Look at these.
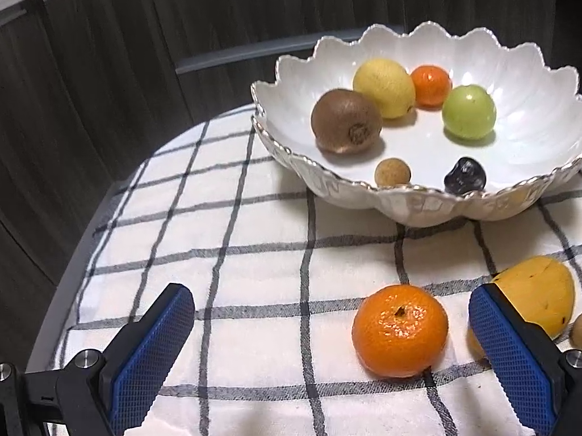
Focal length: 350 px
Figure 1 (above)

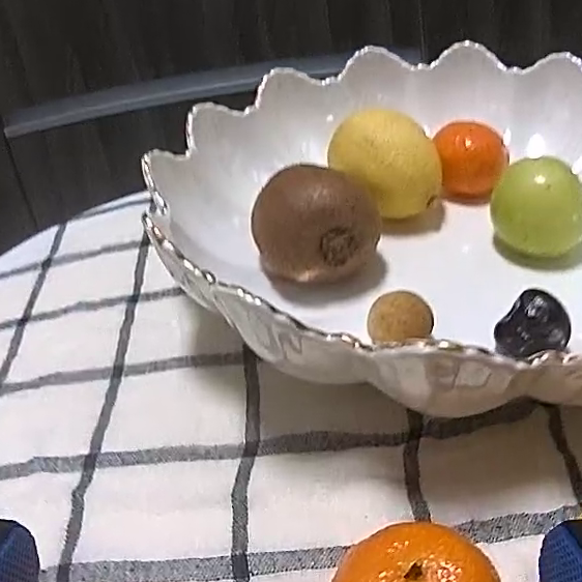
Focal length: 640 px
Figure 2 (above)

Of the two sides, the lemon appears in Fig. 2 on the right.
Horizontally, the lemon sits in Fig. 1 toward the right.
